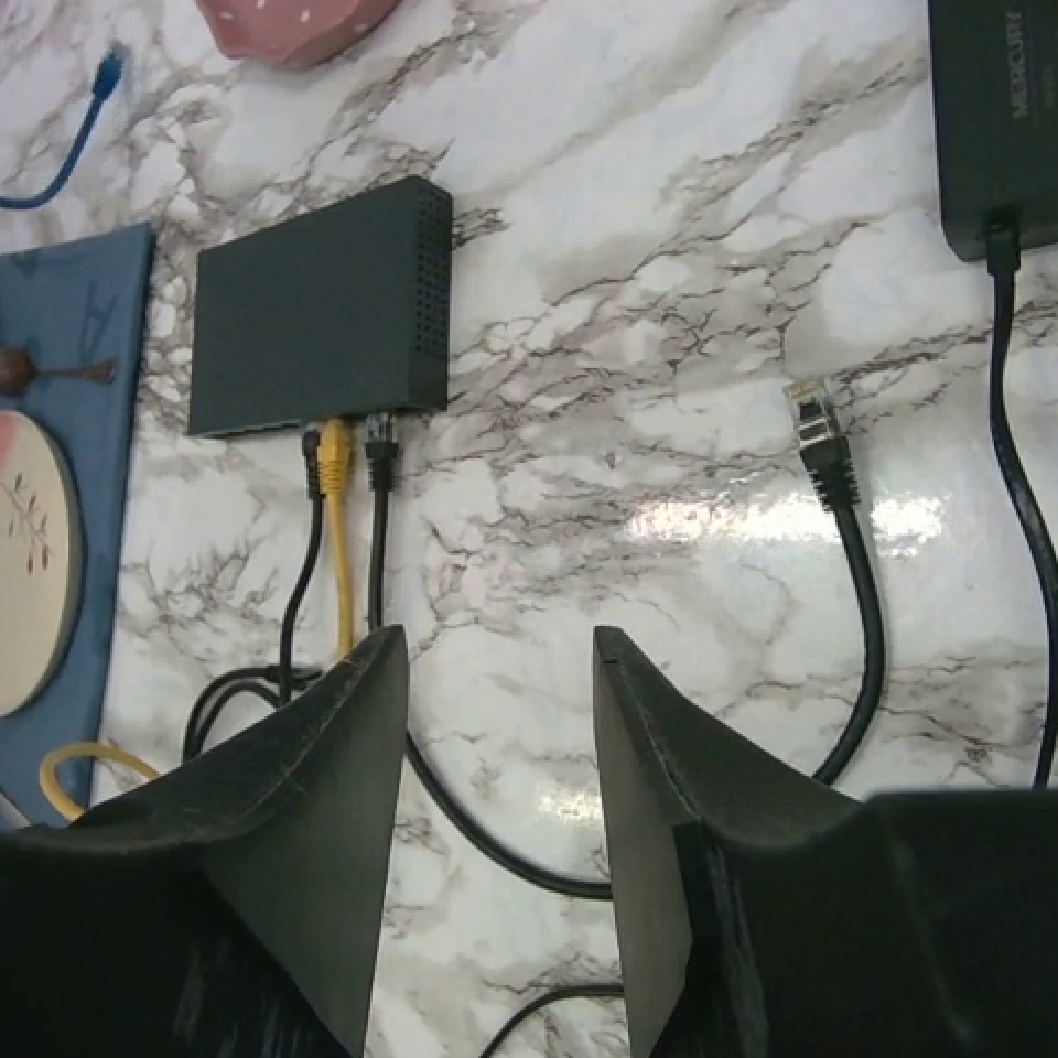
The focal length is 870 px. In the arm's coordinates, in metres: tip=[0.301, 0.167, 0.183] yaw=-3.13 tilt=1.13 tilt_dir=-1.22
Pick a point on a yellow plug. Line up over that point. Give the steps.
Yellow plug: pixel (338, 446)
Spot straight below the gripper: (812, 652)
Offset right in the image ≈ -0.205 m
Offset up in the image ≈ 0.098 m
Image right, in the arm's axes = (cos(yaw), sin(yaw)) = (cos(-3.13), sin(-3.13)) = (-1.000, -0.012)
Image up, in the arm's axes = (-sin(yaw), cos(yaw)) = (0.012, -1.000)
Move = offset right * image right + offset up * image up = -0.205 * (-1.000, -0.012) + 0.098 * (0.012, -1.000) = (0.206, -0.096) m
Goal = tip + move = (0.301, 0.167) + (0.206, -0.096) = (0.507, 0.071) m
Distance to move = sqrt(0.206^2 + (-0.096)^2) = 0.227 m
Lined up before moving (within 0.02 m)? 0.227 >= 0.02, so no
